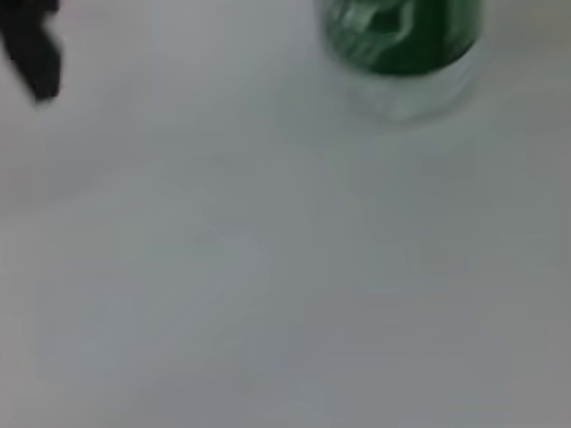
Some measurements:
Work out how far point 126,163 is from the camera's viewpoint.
14.1 inches
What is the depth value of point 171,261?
13.1 inches
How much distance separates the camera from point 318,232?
13.0 inches
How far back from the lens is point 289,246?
13.0 inches
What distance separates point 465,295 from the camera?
12.2 inches
